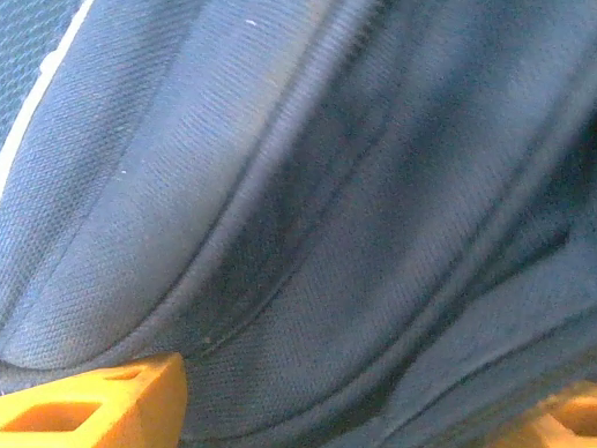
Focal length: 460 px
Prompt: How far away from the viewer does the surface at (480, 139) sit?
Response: Roughly 7.6 centimetres from the viewpoint.

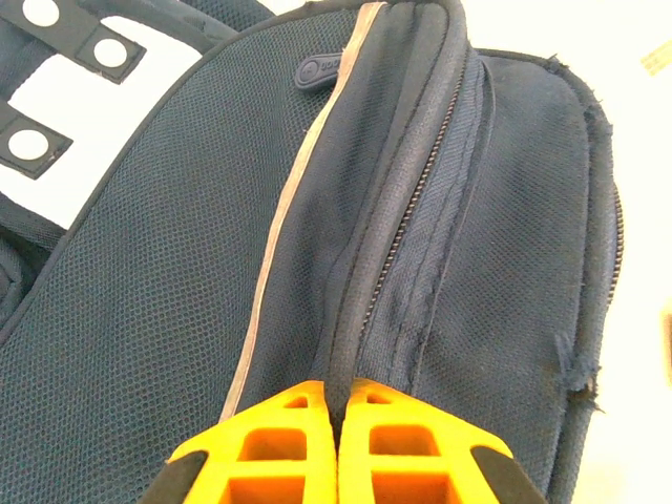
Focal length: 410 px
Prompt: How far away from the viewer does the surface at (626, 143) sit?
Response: Roughly 43.3 centimetres from the viewpoint.

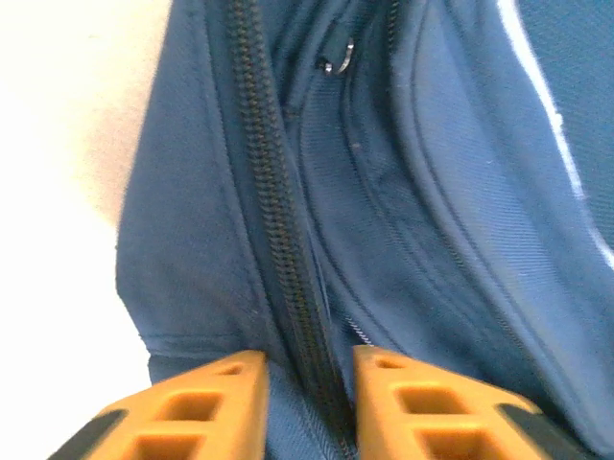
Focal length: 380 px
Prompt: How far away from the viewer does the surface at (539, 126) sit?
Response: Roughly 10.8 centimetres from the viewpoint.

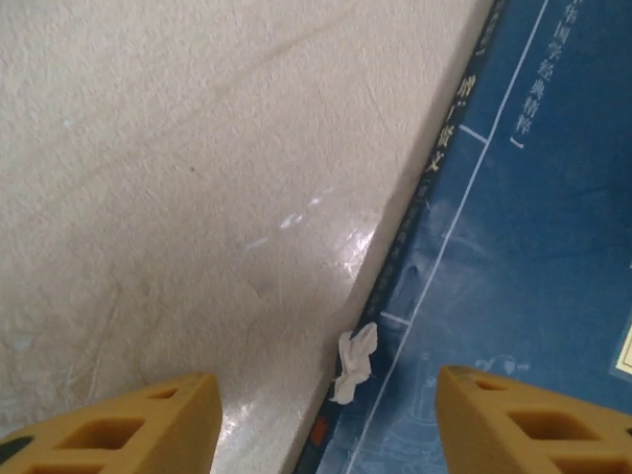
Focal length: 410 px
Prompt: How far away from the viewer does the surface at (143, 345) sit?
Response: Roughly 8.6 centimetres from the viewpoint.

